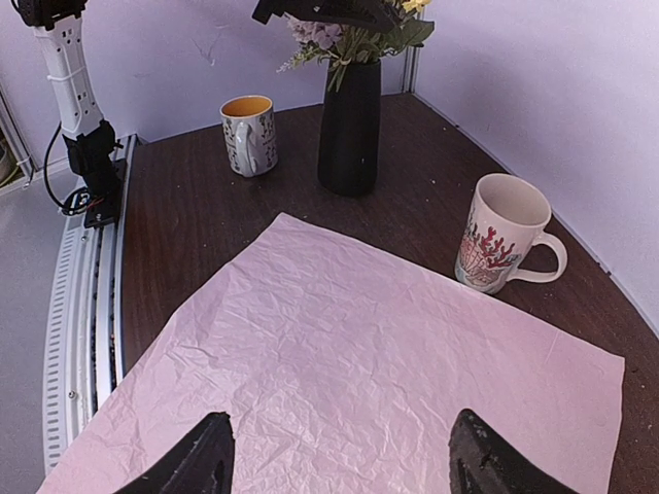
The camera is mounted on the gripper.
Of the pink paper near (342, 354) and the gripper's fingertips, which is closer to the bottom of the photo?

the gripper's fingertips

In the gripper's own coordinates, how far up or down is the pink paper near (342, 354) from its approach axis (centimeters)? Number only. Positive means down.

17.3

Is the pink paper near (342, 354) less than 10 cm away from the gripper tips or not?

no

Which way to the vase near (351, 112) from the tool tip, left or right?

right

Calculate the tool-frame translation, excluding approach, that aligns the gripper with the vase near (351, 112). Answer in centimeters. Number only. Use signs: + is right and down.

2.0, -7.0

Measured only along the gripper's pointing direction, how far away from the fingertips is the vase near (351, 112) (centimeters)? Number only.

42.3

